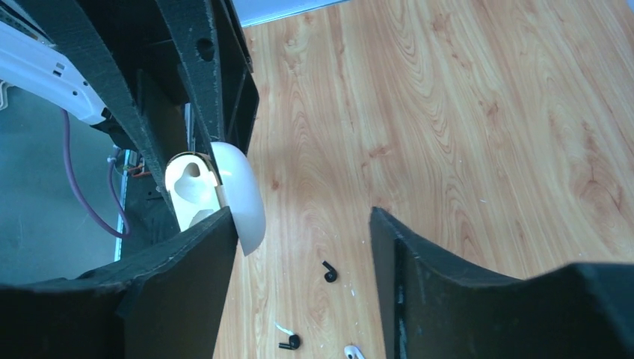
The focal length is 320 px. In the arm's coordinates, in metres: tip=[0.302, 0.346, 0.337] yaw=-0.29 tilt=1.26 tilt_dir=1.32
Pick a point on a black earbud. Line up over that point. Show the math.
Black earbud: pixel (331, 276)
Spot straight below the gripper: (345, 274)
Gap right in the image ≈ -0.019 m
Gap up in the image ≈ -0.002 m
Image right, in the arm's axes = (cos(yaw), sin(yaw)) = (cos(-0.29), sin(-0.29)) = (0.958, -0.286)
Image up, in the arm's axes = (-sin(yaw), cos(yaw)) = (0.286, 0.958)
Move = gap right · image right + gap up · image up = -0.019 · (0.958, -0.286) + (-0.002) · (0.286, 0.958) = (-0.019, 0.004) m
Goal = tip + move = (0.302, 0.346) + (-0.019, 0.004) = (0.283, 0.350) m
Distance to move = √((-0.019)² + 0.004²) = 0.019 m
Already lined up (within 0.02 m)? 0.019 < 0.02, so yes
